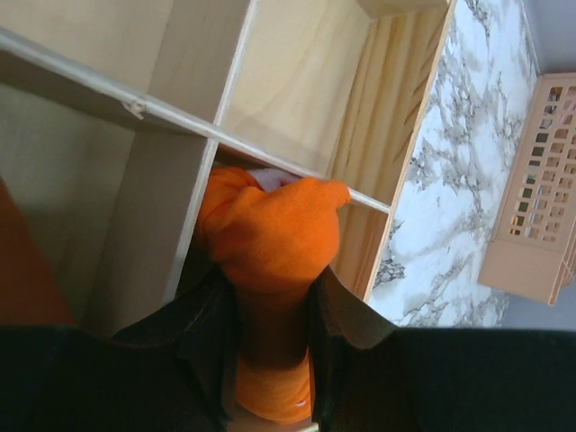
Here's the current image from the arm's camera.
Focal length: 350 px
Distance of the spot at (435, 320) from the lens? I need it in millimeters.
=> 415 millimeters or so.
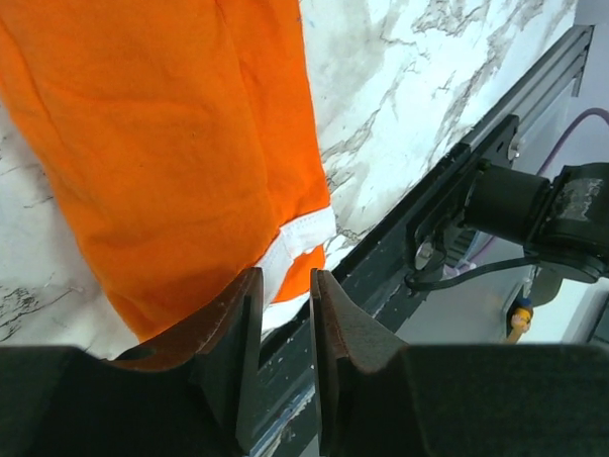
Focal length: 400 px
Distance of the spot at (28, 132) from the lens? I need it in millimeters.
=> 110 millimeters or so.
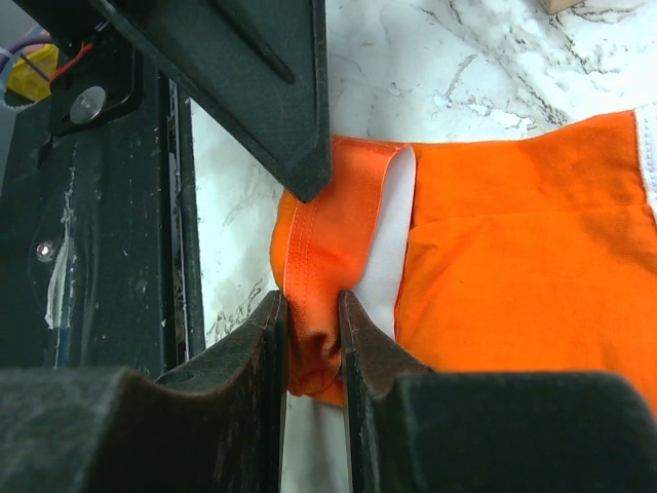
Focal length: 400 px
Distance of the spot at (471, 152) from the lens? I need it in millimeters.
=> 161 millimeters or so.
